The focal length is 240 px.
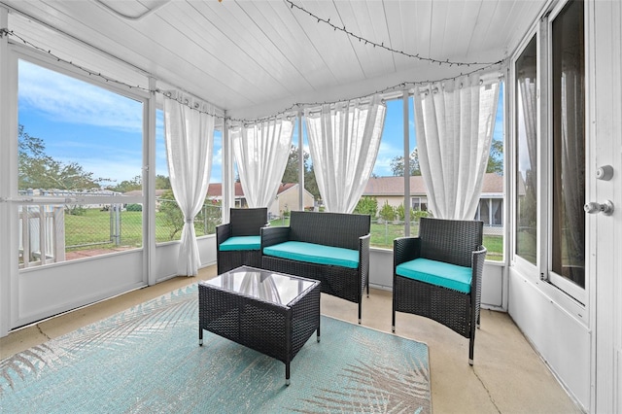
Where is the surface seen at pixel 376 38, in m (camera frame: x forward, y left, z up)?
(2.23, -0.61, 1.58)

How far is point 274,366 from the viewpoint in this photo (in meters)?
1.52

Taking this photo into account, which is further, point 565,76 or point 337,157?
point 337,157

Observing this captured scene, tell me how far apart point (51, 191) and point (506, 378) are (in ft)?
12.8

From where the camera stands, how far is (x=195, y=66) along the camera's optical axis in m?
2.75

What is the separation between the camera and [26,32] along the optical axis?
206cm

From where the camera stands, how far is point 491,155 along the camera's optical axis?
2.43m

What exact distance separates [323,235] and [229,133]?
2.47m

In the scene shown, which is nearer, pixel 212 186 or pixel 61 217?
pixel 61 217

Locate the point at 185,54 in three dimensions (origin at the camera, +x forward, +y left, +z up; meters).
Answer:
(2.52, 1.33, 1.61)

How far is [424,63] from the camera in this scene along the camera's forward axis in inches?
103

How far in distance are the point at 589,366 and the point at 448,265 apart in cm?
89

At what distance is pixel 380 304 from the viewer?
2.47 metres

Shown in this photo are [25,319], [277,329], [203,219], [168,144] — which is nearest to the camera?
[277,329]

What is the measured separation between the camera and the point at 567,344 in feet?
4.42

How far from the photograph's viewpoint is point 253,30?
214cm

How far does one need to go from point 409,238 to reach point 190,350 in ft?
6.46

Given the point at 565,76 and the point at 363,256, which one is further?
the point at 363,256

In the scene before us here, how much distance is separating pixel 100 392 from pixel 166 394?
0.37 meters

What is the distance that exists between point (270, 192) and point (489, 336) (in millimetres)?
2978

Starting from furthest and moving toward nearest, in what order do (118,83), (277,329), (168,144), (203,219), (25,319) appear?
(203,219)
(168,144)
(118,83)
(25,319)
(277,329)

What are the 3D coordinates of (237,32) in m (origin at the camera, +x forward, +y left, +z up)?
(2.17, 0.67, 1.59)

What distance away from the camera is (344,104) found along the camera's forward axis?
304cm
